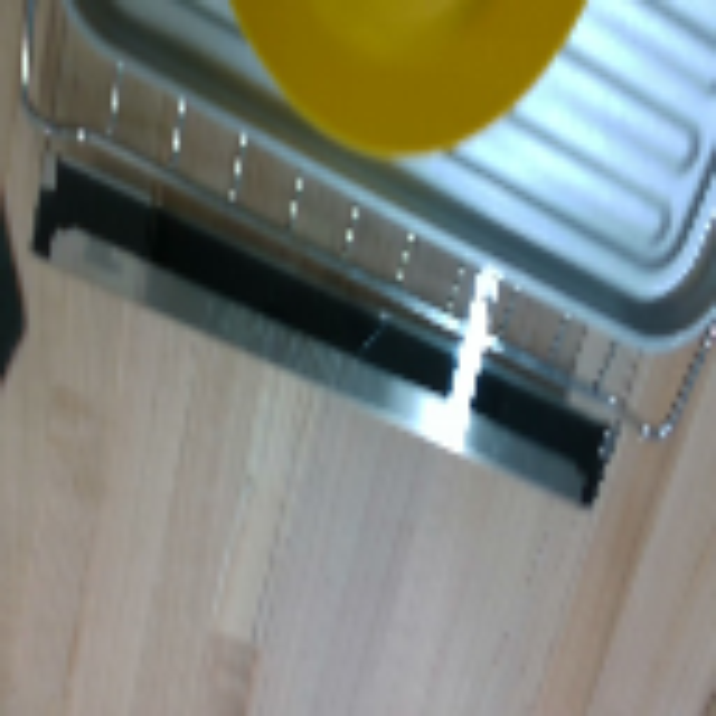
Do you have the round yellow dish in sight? Yes.
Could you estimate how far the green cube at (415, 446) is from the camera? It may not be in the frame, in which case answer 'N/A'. N/A
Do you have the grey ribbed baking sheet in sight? Yes.
